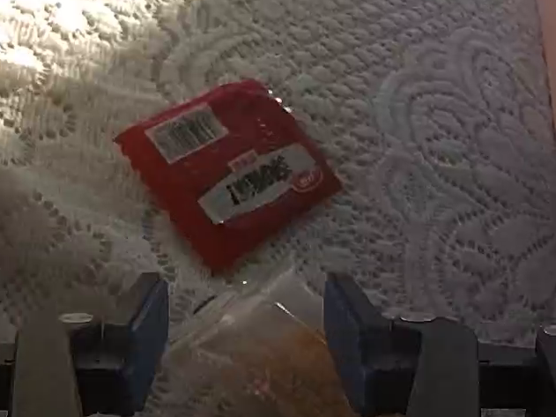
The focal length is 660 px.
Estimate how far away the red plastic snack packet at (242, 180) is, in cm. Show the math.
Physical size ≈ 5.9 cm
Edges: (187, 102), (277, 231)
Apparent size = √((277 - 187)² + (231 - 102)²) = 157 px
Depth = focal length × physical size / apparent size = 660 × 5.9 / 157 = 24.8 cm
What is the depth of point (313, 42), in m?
0.308
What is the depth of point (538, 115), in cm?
34.5
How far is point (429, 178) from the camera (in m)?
0.281
